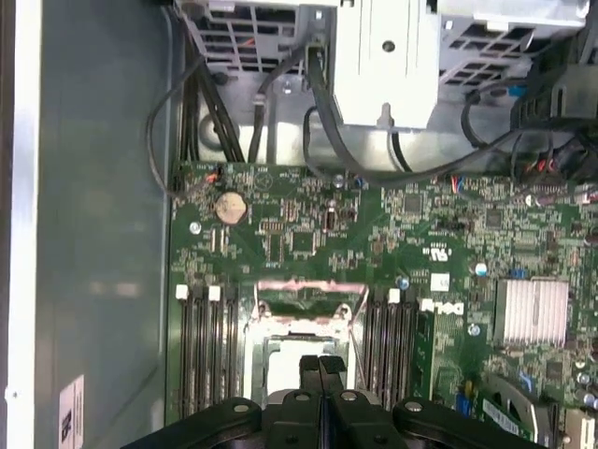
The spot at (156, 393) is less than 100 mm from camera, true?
no
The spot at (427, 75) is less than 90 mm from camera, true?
no
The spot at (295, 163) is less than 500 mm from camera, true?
yes
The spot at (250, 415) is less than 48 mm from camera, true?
no
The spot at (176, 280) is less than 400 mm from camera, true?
yes
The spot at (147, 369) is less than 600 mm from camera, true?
yes
